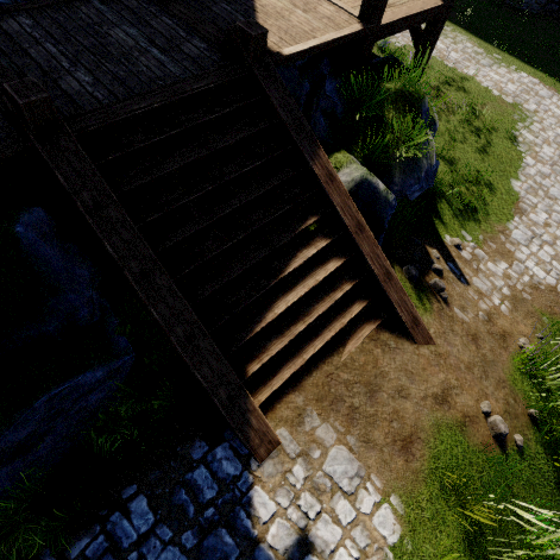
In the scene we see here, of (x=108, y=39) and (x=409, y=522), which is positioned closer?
(x=409, y=522)

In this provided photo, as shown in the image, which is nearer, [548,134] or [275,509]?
[275,509]

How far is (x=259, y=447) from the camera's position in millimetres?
4792

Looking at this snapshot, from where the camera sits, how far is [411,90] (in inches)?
286

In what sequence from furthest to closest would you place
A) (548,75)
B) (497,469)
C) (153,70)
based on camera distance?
(548,75) > (497,469) > (153,70)

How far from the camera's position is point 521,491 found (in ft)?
19.0

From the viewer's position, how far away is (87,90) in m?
4.82

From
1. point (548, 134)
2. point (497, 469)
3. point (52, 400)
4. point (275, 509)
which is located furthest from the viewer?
point (548, 134)

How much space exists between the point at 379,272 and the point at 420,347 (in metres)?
1.40

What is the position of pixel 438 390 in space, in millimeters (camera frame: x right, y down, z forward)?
(2432, 1668, 5799)

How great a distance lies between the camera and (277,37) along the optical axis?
613cm

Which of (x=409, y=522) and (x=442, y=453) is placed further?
(x=442, y=453)

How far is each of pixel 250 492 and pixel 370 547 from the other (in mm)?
1494

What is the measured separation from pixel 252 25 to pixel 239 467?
5803 mm

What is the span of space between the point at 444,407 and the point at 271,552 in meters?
3.05

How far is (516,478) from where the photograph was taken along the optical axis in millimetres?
5831

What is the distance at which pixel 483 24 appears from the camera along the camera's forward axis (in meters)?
17.4

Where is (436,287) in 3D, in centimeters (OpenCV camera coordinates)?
(306, 12, 723)

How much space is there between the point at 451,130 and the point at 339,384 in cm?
1070

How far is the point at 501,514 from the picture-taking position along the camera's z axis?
5.39 m

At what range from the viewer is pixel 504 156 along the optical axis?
1189cm

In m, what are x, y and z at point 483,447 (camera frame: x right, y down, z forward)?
(3.04, 2.47, 5.67)

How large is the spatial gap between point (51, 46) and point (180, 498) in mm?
6024
